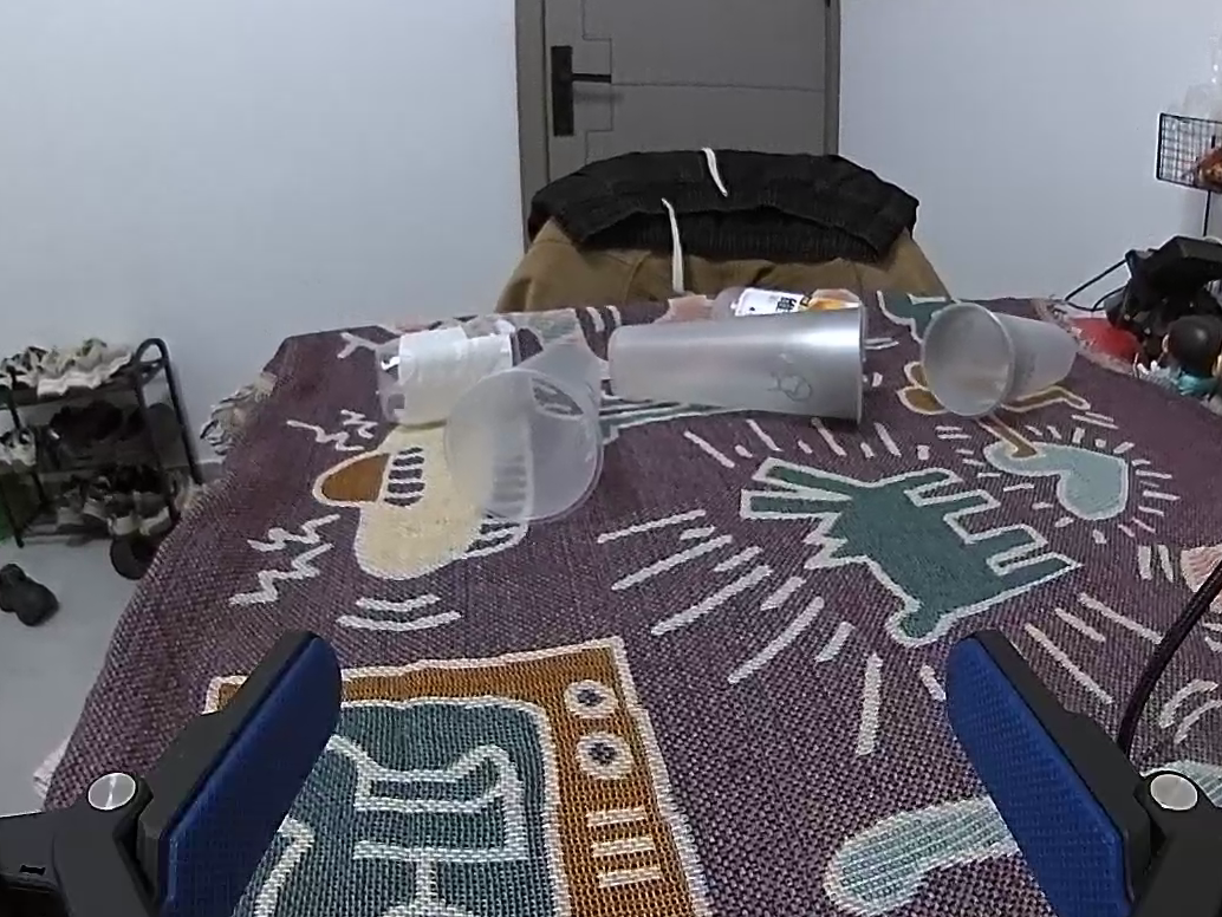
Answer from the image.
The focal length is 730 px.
Prompt: With the least rotation, the arm should get the long cup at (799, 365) off the edge of the image. Should the camera yaw right or left?
[1] right
[2] left
Response: 2

Prompt: If the left and right halves of the photo were swapped, would the long cup end up in the right half?
[1] no
[2] yes
Response: 1

